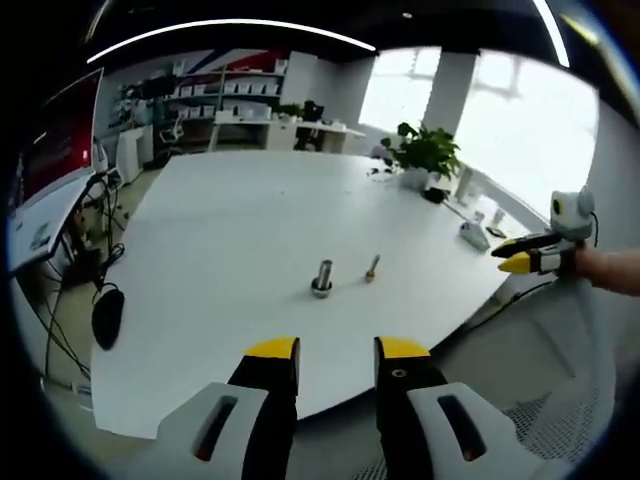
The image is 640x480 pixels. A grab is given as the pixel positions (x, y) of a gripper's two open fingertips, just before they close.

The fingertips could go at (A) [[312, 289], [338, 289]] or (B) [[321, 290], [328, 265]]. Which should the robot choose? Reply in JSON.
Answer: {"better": "B", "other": "misses"}

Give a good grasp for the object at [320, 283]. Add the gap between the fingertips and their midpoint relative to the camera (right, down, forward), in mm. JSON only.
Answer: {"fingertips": [[311, 276], [336, 277]], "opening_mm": 41, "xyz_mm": [-15, 53, 343]}

